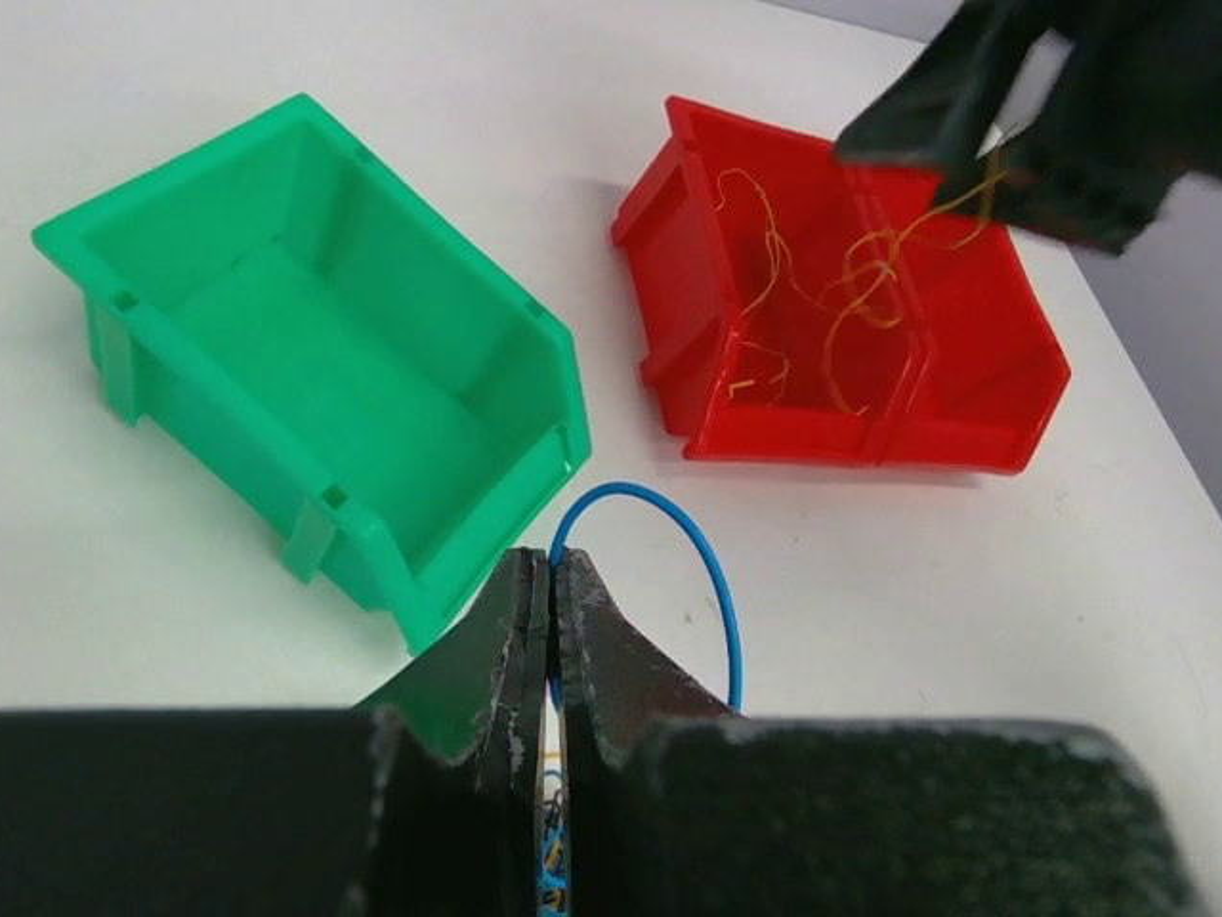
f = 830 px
The span of the green bin at (x=317, y=335) from edge to edge is 12.9 cm.
The physical length of the green bin at (x=317, y=335) comes to roughly 18.3 cm.
Between the red double bin at (x=976, y=352) and the green bin at (x=317, y=335), the greater distance from the camera belongs to the red double bin.
